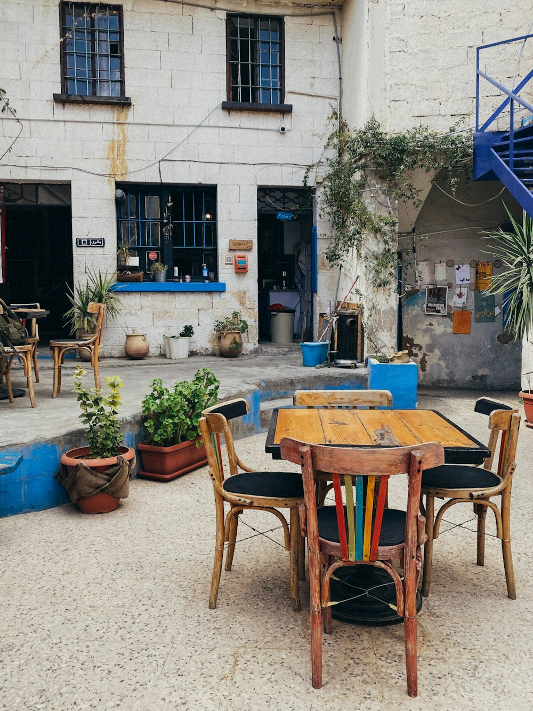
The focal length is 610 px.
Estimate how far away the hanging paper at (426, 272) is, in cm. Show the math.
Edge pixels: (425, 260), (425, 285)
True span ≈ 37.3 cm
Span in the image = 285 − 260 = 25 px
Distance = focal length × true span ÷ span in the image = 610 × 37.3 ÷ 25 = 910.1 cm
